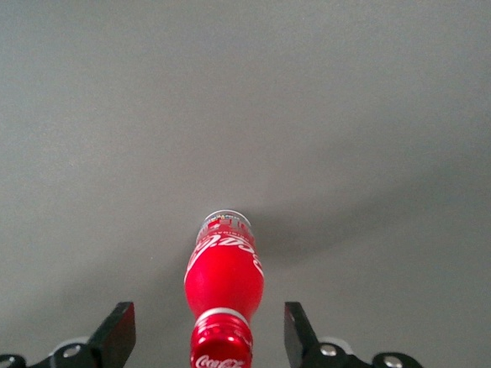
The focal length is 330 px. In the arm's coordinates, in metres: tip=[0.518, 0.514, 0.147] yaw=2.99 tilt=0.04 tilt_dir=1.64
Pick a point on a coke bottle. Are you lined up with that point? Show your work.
Coke bottle: at (224, 310)
Where the gripper would land: (205, 313)
Error right in the picture ≈ 0.009 m
Error up in the picture ≈ 0.001 m
Picture right, in the arm's axes = (cos(yaw), sin(yaw)) = (cos(2.99), sin(2.99)) = (-0.989, 0.151)
Picture up, in the arm's axes = (-sin(yaw), cos(yaw)) = (-0.151, -0.989)
Move = error right × picture right + error up × picture up = 0.009 × (-0.989, 0.151) + 0.001 × (-0.151, -0.989) = (-0.009, 0.000) m
Goal = tip + move = (0.518, 0.514) + (-0.009, 0.000) = (0.509, 0.514) m
Length of the move = √((-0.009)² + 0.000²) = 0.009 m
Lined up (within 0.02 m)? 0.009 < 0.02, so yes
